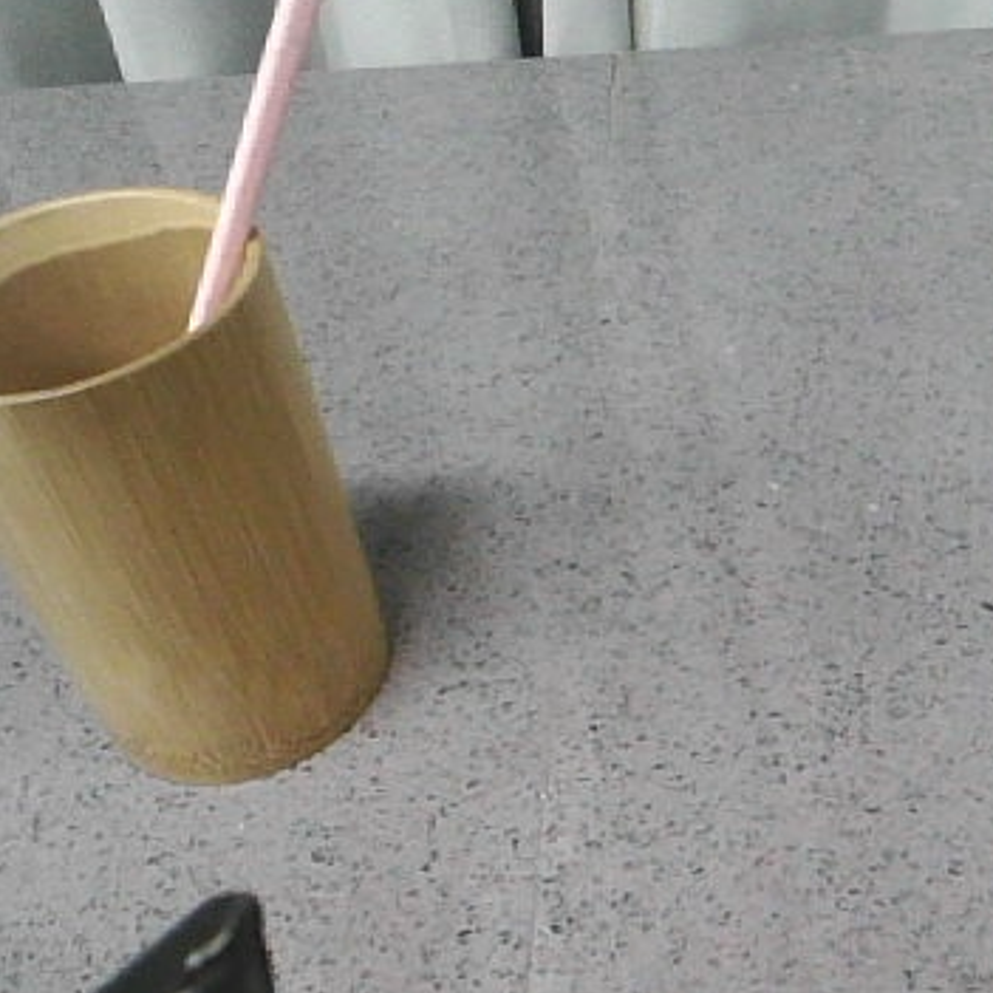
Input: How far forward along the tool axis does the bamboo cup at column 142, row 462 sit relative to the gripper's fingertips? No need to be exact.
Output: Approximately 7 in.
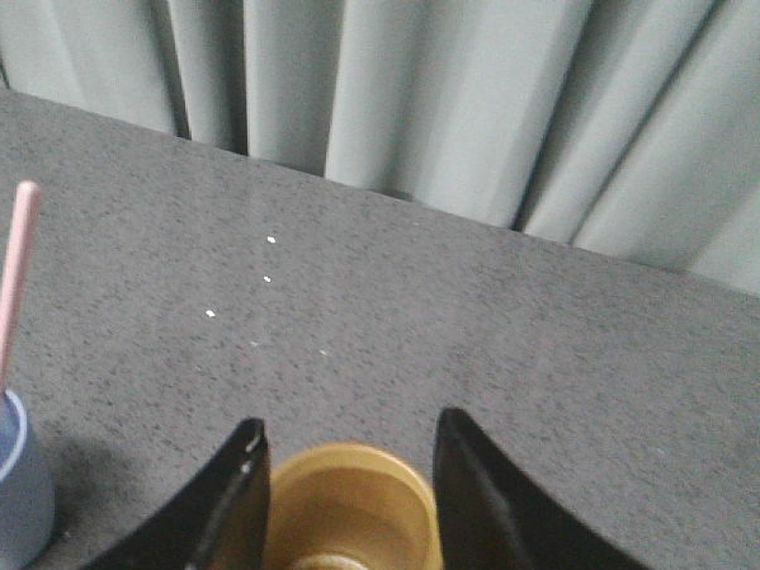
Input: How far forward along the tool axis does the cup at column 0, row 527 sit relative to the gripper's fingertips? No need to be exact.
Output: Approximately 5 in.
